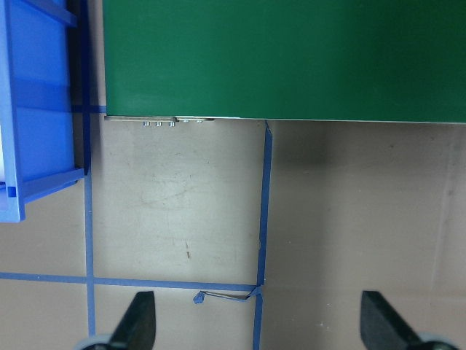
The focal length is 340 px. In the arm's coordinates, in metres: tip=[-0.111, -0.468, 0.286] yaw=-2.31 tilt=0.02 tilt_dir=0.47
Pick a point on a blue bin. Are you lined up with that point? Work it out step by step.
Blue bin: pixel (38, 168)
Spot straight below the gripper: (249, 195)
Gap right in the image ≈ -0.229 m
Gap up in the image ≈ 0.050 m
Image right, in the arm's axes = (cos(yaw), sin(yaw)) = (cos(-2.31), sin(-2.31)) = (-0.674, -0.739)
Image up, in the arm's axes = (-sin(yaw), cos(yaw)) = (0.739, -0.674)
Move = gap right · image right + gap up · image up = -0.229 · (-0.674, -0.739) + 0.050 · (0.739, -0.674) = (0.191, 0.136) m
Goal = tip + move = (-0.111, -0.468) + (0.191, 0.136) = (0.080, -0.332) m
Distance to move = √(0.191² + 0.136²) = 0.234 m
Lined up (within 0.02 m)? 0.234 ≥ 0.02, so no
